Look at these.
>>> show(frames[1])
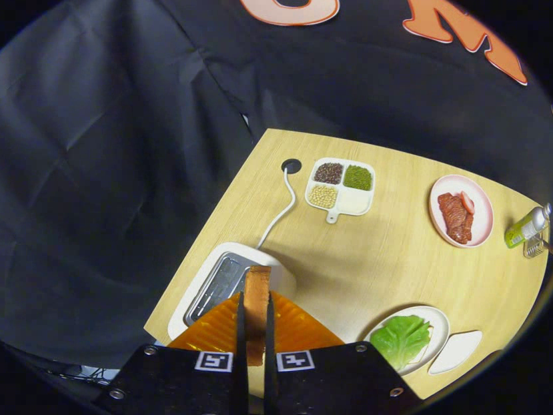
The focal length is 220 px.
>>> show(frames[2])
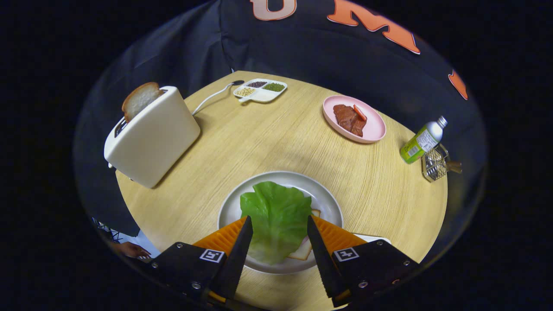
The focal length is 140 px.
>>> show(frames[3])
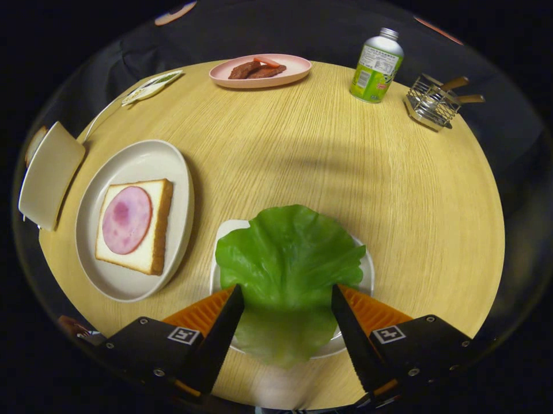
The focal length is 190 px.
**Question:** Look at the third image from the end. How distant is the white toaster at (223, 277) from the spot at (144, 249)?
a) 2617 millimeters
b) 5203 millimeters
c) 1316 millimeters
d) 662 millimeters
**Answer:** d

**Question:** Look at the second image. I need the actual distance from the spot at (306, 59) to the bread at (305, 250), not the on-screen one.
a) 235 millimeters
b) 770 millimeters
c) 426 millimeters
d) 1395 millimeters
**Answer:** b

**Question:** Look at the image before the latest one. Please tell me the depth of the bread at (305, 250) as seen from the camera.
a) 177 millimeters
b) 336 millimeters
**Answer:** a

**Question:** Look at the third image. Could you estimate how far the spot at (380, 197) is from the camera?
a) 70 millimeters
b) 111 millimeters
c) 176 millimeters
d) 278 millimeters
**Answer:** c

